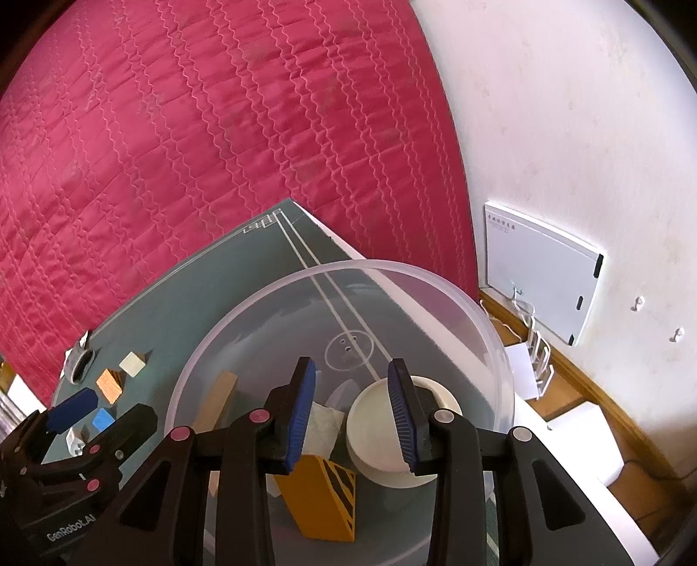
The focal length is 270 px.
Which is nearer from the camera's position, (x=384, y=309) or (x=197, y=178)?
(x=384, y=309)

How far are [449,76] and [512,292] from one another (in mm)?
695

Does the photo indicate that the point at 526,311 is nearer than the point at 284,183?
No

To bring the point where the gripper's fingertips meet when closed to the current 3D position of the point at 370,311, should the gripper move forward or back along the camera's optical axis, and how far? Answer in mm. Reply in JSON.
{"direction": "forward", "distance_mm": 87}

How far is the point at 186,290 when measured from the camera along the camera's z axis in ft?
1.250

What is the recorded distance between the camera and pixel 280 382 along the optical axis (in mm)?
189

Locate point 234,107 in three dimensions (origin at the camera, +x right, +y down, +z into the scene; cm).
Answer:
(-23.1, -37.6, 40.8)

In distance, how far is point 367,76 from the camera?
0.464m

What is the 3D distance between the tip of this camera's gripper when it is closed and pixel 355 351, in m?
0.062

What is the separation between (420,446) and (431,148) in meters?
0.717

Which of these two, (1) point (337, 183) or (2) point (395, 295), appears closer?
(2) point (395, 295)

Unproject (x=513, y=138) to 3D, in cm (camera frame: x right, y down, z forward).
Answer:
(40.3, -38.1, 48.4)

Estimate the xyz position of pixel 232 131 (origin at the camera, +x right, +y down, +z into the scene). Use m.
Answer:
(-0.235, -0.330, 0.433)

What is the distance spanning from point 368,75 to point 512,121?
0.357m

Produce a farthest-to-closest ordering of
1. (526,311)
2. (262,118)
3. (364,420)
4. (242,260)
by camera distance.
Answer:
1. (526,311)
2. (262,118)
3. (242,260)
4. (364,420)

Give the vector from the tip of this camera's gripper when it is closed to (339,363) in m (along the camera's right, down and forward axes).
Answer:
(-0.008, 0.013, 0.058)

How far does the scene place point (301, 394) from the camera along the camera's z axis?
0.093 meters

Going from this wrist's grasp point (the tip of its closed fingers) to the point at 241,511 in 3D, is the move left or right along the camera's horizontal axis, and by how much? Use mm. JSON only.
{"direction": "left", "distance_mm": 25}

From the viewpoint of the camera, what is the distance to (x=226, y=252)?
0.433 m

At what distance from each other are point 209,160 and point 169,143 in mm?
101

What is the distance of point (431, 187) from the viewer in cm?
66.3

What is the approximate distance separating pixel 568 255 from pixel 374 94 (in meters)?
0.600

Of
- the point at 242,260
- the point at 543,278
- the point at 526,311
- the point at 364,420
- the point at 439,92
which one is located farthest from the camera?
the point at 526,311

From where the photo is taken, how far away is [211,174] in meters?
0.462

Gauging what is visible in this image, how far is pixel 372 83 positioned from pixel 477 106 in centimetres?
28.1

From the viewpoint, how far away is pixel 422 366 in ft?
0.542

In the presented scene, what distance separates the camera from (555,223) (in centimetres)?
50.7
